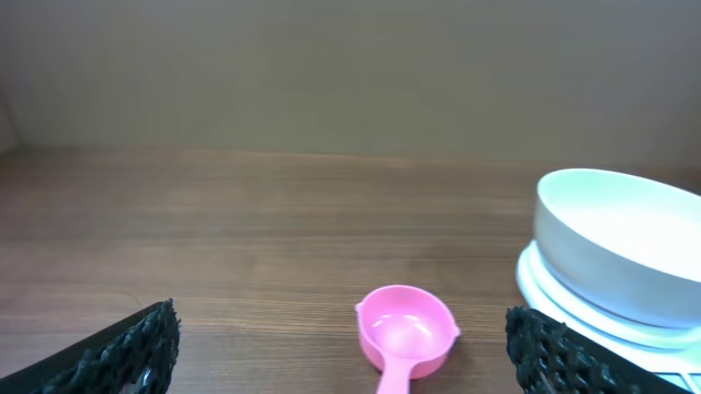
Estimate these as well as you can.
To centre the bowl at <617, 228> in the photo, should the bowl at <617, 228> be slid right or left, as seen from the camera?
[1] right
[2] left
[2] left

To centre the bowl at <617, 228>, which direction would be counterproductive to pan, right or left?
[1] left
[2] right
[1] left

